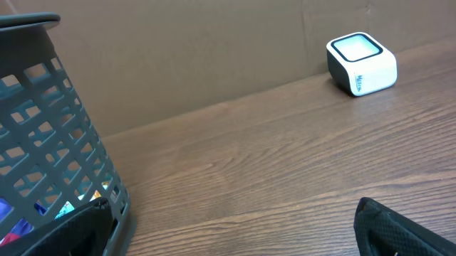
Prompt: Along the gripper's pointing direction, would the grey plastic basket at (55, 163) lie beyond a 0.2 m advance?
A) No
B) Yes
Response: A)

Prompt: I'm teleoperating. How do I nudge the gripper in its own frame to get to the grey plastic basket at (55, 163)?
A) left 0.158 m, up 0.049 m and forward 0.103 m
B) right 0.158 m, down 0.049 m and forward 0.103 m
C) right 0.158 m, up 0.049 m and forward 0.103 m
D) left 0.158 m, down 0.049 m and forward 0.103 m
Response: D)

